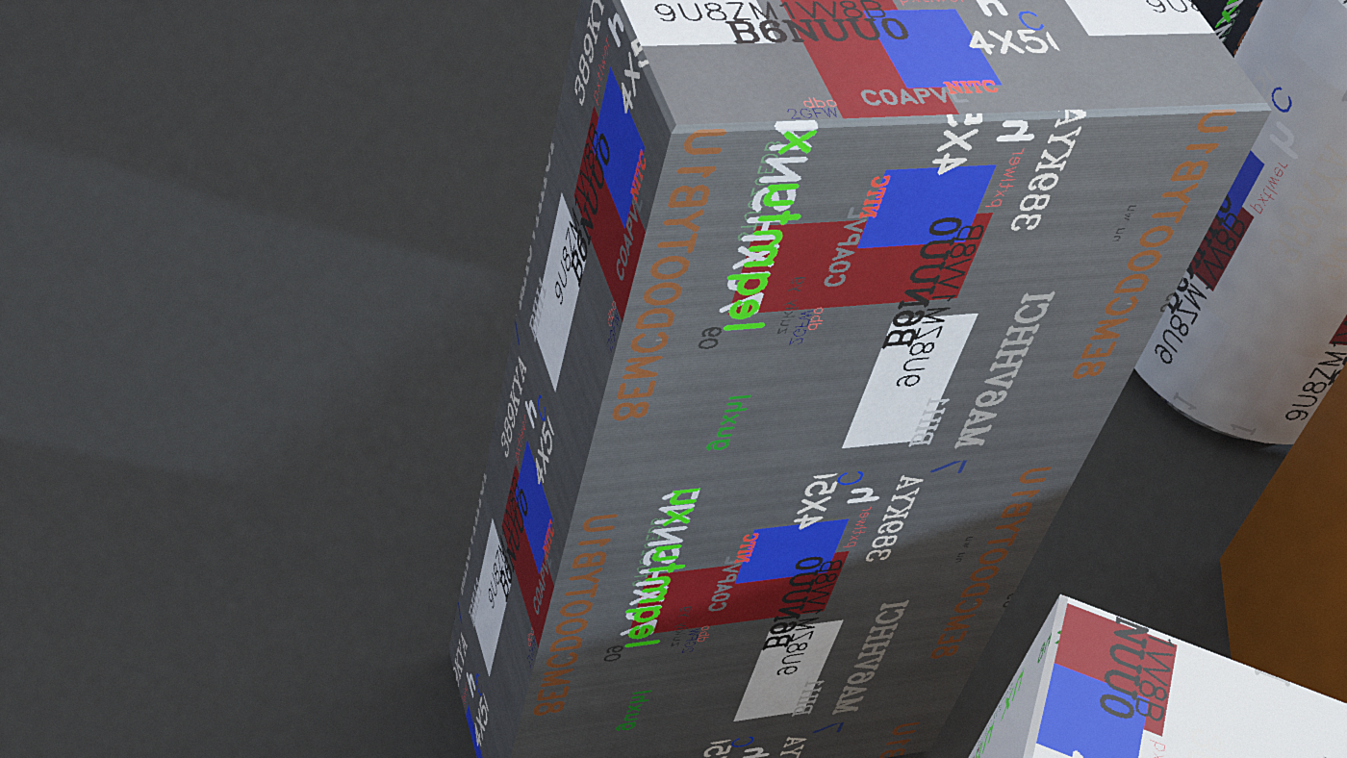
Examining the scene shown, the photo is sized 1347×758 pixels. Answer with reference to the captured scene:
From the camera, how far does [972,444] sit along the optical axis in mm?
325

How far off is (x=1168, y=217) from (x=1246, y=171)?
0.16m

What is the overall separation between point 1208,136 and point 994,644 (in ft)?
0.56

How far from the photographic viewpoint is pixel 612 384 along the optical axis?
28.6 centimetres

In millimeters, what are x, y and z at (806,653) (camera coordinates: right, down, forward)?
(24, 50, 359)

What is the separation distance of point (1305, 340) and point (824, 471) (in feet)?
0.61

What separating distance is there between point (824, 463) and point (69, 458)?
0.18m

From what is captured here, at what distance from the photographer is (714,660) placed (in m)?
0.35

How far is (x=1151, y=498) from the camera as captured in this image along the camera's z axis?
46.8 cm

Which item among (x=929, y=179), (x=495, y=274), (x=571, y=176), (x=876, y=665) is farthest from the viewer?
(x=495, y=274)

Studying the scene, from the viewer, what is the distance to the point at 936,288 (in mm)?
291

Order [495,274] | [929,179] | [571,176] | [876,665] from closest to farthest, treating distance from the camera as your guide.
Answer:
1. [929,179]
2. [571,176]
3. [876,665]
4. [495,274]

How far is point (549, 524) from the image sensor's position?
12.57 inches

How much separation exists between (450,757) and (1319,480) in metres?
0.19

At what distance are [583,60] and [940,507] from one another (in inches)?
4.11

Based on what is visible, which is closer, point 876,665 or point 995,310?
point 995,310

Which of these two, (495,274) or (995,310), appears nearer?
(995,310)

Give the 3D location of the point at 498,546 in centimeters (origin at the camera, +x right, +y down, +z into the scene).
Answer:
(-3.1, 3.0, 35.1)

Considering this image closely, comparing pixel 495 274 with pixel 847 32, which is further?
pixel 495 274

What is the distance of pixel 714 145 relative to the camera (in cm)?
25.6

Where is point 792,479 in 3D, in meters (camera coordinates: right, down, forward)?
(0.019, 0.016, 0.317)

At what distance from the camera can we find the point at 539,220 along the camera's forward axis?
31.1 centimetres

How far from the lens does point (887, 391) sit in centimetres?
30.7
